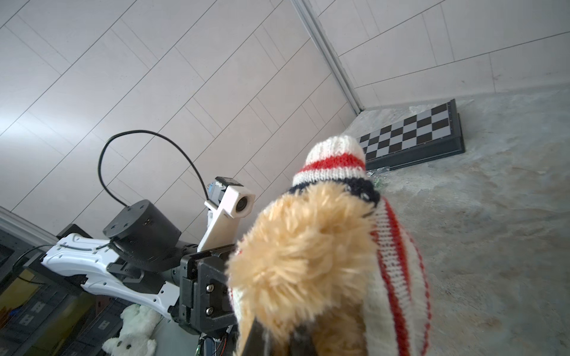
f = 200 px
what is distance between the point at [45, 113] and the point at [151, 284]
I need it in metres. 0.612 m
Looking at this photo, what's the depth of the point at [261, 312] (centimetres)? 6.9 cm
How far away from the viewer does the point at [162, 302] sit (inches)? 16.0 in
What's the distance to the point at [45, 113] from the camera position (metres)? 0.548 m
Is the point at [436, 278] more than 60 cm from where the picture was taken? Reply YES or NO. NO
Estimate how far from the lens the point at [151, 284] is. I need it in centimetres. 29.1 cm
